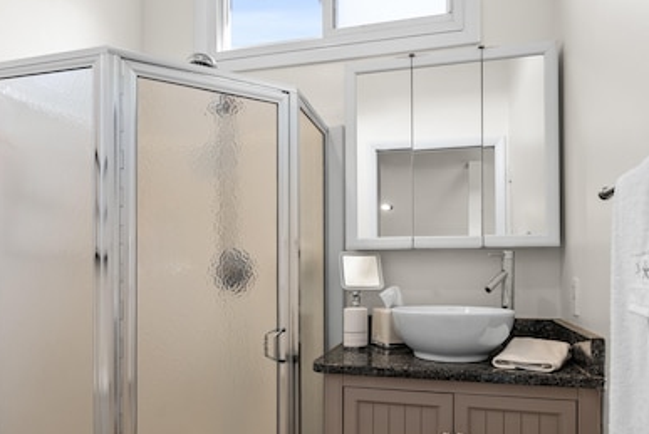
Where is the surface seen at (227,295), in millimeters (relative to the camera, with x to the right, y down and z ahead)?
(-314, 258, 1585)

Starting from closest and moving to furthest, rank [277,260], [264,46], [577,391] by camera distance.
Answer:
[577,391], [277,260], [264,46]

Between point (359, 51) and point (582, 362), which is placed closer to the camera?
point (582, 362)

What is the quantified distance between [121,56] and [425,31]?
1.32 meters

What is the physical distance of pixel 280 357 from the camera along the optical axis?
65.3 inches

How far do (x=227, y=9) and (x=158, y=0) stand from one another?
34 centimetres

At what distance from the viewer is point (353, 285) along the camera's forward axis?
6.85 feet

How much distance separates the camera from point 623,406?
0.89 metres

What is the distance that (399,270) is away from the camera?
7.03 feet

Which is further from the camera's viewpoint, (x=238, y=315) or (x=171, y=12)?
(x=171, y=12)

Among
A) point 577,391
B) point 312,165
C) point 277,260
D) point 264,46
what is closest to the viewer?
point 577,391

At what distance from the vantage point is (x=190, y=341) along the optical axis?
4.94 ft

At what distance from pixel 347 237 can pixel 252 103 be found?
0.73m

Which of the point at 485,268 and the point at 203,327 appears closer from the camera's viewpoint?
the point at 203,327

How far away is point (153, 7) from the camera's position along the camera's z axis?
257cm

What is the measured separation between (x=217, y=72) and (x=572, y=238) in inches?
53.1

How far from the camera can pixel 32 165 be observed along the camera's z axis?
1478mm

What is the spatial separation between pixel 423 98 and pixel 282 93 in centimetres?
70

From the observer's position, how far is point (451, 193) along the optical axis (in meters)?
2.10

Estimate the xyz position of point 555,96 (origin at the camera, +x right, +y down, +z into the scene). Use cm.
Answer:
(89, -46, 201)

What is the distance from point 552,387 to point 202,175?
4.02ft

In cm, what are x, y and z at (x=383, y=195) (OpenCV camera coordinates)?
(25, -9, 217)

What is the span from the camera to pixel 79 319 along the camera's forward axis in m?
1.38
